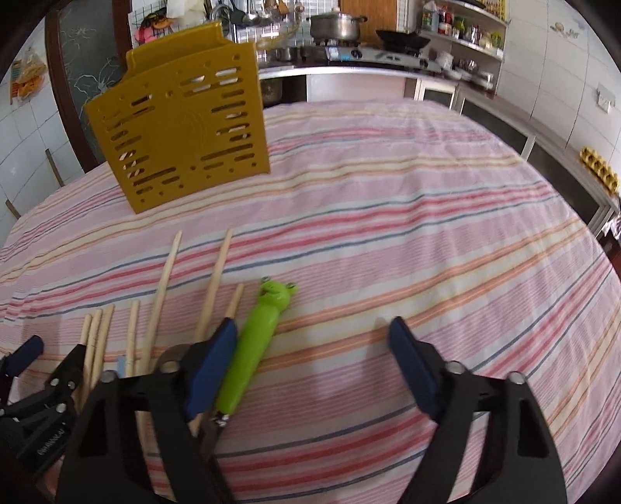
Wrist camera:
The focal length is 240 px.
Along the viewing direction, how far away is the green frog-handled utensil near [255, 349]? Tell me briefly.

Maybe 11.1 centimeters.

What's the z-distance of the striped tablecloth near [427, 232] from the camera? Tell me briefly.

Around 16.5 centimeters.

Please tell me the depth of the yellow slotted utensil caddy near [179, 131] as seen from the camera. Tell me briefly.

Around 16.0 centimeters.

Estimate the true distance between point [358, 249] and the yellow slotted utensil caddy near [179, 131]. Tell me briefly.

approx 17.4 centimeters

camera to point [322, 85] distance pls
Tell me briefly.

81.8 centimeters, roughly.

In terms of distance from the camera, does point [358, 249] exceed point [417, 146]? (Y/N)

N

How far apart are the green frog-handled utensil near [255, 349] and the striped tablecloth near [427, 232] in real space, point to point? Tell me briefly.

I get 14.2 centimeters.

